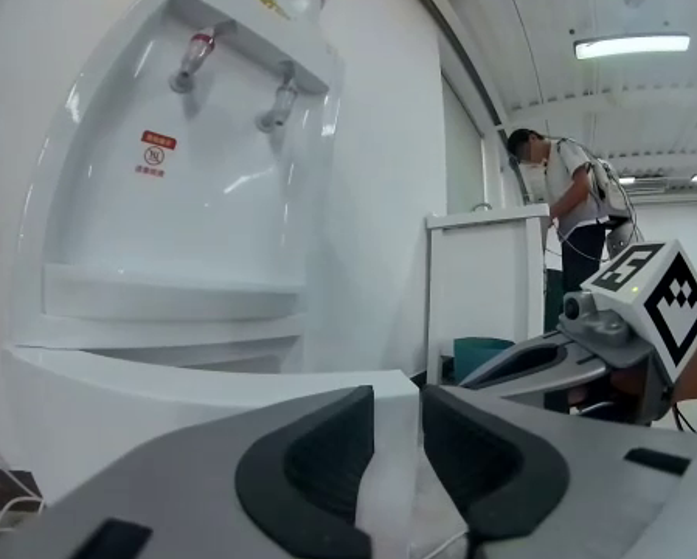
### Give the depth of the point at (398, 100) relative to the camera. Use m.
About 0.869 metres

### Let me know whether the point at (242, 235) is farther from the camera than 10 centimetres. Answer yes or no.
Yes

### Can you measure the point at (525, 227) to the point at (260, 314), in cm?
About 90.5 centimetres

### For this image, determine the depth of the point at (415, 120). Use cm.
About 95.8 centimetres

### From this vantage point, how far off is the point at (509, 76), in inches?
About 64.5 inches

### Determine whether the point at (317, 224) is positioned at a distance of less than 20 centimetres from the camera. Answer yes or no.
No

